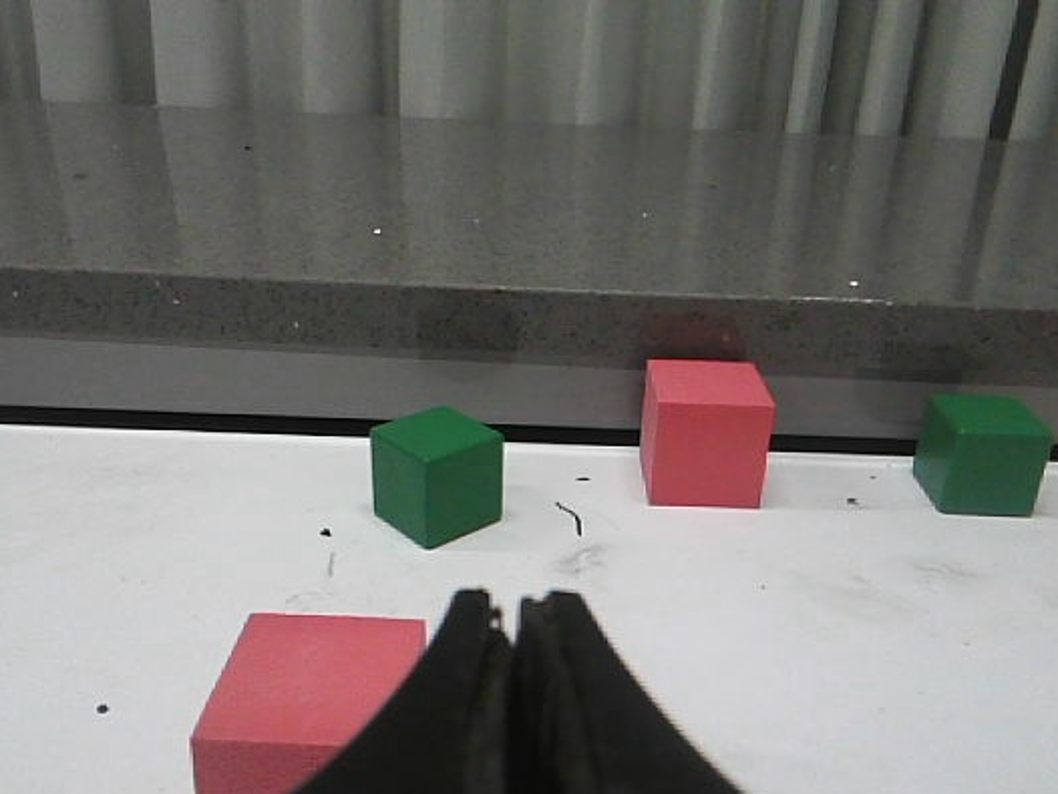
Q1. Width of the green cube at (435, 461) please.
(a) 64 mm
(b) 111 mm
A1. (a)

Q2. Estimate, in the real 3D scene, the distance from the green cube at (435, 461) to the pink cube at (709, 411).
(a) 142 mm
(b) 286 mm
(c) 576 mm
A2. (a)

